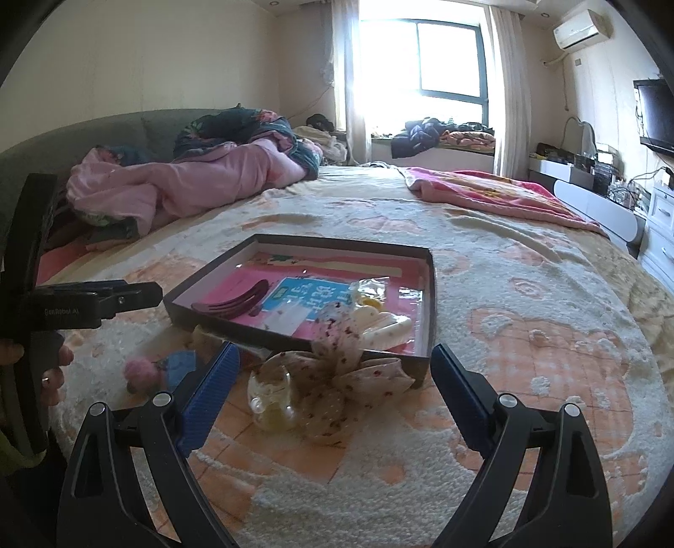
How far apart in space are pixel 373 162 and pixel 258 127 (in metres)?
1.48

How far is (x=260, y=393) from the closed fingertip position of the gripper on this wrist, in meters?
0.08

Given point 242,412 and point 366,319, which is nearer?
point 242,412

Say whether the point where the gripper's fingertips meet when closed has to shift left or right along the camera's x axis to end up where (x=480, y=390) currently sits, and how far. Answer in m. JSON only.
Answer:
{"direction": "right", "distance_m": 0.049}

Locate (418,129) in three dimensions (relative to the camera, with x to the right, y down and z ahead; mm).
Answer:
(915, -1602, 2378)

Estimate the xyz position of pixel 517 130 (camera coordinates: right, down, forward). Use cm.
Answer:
(190.9, -153.1, 186.7)

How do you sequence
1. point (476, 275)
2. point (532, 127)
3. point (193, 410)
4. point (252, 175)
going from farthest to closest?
point (532, 127)
point (252, 175)
point (476, 275)
point (193, 410)

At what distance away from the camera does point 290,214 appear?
0.64 m

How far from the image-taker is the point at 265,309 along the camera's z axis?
30.6 cm

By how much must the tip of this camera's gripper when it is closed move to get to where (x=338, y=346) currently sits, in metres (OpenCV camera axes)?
(0.002, 0.014, 0.053)

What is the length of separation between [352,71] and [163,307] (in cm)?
281.0

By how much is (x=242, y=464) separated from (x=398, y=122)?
3.33m

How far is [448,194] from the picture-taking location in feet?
2.31

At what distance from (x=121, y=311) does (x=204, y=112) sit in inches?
84.33

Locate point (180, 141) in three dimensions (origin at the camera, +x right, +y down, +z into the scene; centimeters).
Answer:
(-75.6, -67.1, 98.1)

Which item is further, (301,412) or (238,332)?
(238,332)

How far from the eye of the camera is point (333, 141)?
2.19 m

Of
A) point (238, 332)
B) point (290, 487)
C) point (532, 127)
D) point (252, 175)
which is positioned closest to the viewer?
point (290, 487)

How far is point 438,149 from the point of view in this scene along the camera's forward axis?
2.37m

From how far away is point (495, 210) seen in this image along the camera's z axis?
653 mm

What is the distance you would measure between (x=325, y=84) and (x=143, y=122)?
2.06 meters

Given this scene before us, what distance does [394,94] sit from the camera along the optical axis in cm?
258.4

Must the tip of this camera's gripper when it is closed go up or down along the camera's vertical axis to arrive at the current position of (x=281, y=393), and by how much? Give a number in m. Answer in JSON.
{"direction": "down", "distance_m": 0.045}

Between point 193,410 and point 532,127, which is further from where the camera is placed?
point 532,127

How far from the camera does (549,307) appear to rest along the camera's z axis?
0.27m

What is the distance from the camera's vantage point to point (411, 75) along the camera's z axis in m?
2.44

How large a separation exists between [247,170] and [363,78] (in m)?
2.17
